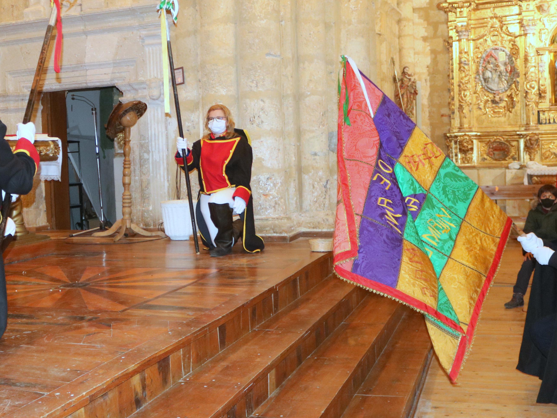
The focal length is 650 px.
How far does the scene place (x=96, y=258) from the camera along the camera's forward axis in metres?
6.06

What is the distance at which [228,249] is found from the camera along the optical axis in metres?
6.27

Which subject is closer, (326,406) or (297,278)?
(326,406)

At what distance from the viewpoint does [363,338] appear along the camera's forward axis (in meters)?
4.90

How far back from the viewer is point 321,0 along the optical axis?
7.81 m

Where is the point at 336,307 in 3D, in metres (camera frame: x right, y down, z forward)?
(0.45, 0.78, 5.20)

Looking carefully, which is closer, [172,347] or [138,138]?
[172,347]

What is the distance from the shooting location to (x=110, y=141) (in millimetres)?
10699

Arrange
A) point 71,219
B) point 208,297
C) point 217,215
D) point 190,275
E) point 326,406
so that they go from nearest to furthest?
point 326,406
point 208,297
point 190,275
point 217,215
point 71,219

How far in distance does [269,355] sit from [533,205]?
177 inches

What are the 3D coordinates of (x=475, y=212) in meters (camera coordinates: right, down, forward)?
(1.18, 0.02, 3.98)

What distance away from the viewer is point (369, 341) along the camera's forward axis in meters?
4.83

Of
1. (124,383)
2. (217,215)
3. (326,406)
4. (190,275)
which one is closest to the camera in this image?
(124,383)

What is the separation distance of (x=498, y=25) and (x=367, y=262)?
9.68 meters

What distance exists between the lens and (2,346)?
3.21 meters

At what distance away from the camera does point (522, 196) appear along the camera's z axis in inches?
436

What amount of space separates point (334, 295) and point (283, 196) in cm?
231

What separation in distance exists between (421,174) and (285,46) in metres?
4.31

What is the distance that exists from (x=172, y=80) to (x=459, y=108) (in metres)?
7.06

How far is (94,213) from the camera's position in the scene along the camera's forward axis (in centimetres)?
1129

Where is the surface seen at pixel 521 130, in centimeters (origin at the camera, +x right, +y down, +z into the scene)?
(427, -139, 1176)

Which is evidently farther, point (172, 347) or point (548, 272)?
point (548, 272)

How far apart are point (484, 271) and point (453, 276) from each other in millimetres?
233
